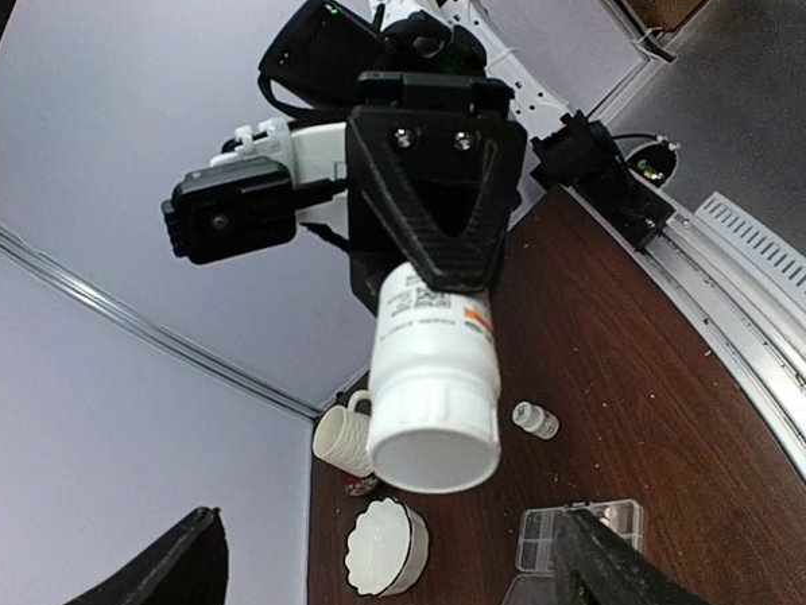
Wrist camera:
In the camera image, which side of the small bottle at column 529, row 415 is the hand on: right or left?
left
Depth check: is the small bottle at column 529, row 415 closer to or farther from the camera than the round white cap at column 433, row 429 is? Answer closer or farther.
farther
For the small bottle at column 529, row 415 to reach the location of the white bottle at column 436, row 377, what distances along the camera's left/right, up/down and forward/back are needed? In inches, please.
5.4 inches to the left, 3.9 inches up, 13.7 inches back
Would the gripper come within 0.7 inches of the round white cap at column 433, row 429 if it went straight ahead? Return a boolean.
false
